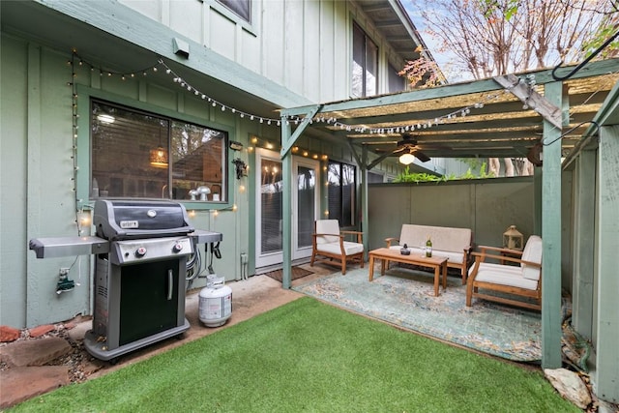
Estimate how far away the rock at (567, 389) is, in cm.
188.8
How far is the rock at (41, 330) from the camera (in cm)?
254.9
